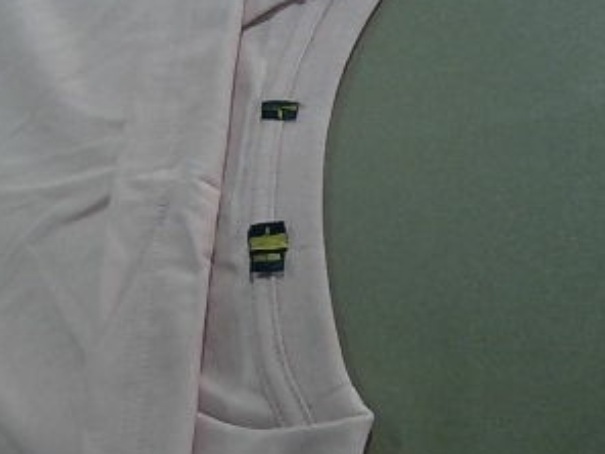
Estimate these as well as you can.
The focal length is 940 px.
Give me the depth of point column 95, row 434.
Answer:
The estimated depth of point column 95, row 434 from the camera is 274mm.
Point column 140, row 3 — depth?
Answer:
In this image, the depth of point column 140, row 3 is roughly 353mm.
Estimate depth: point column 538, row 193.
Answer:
The camera depth at point column 538, row 193 is 277mm.
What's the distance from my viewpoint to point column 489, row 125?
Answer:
The estimated depth of point column 489, row 125 from the camera is 292mm.
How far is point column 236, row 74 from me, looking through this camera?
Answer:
Relative to the camera, point column 236, row 74 sits at a depth of 327mm.
